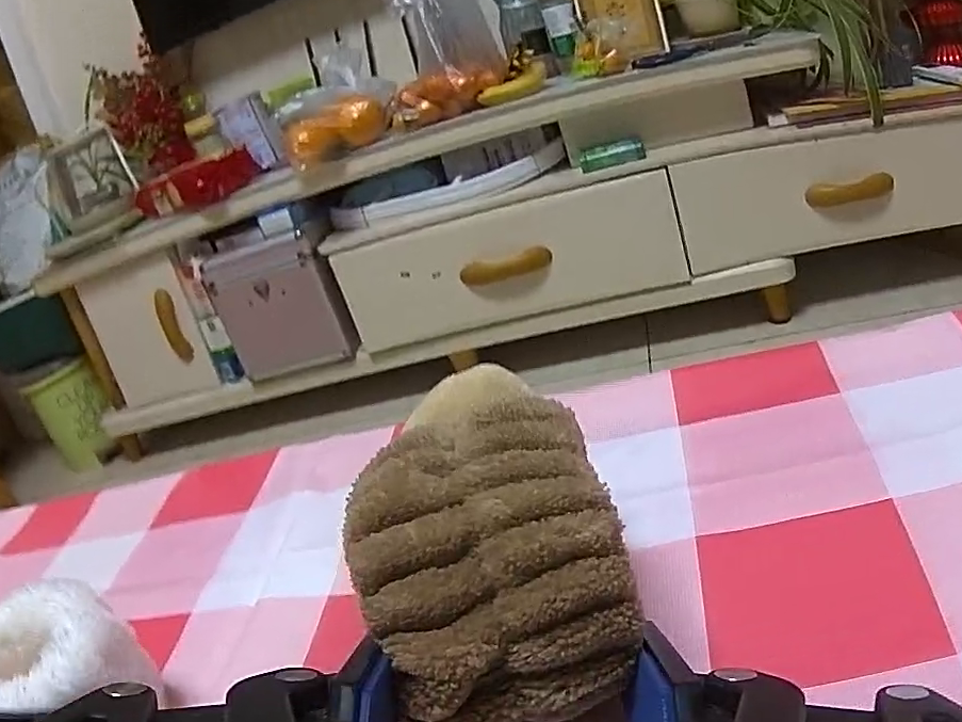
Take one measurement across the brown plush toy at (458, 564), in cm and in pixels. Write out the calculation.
Actual size ~ 4.4 cm
Edge pixels: (360, 597), (615, 512)
Apparent size = sqrt((615 - 360)**2 + (597 - 512)**2) = 269 px
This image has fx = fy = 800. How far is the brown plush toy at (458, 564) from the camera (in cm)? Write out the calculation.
Depth = focal length * actual size / apparent size = 800 * 4.4 / 269 = 13.1 cm
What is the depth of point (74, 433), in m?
1.519
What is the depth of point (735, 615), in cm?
17.1
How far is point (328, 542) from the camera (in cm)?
24.9
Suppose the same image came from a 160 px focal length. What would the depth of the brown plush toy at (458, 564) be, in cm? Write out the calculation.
Depth = focal length * actual size / apparent size = 160 * 4.4 / 269 = 2.6 cm
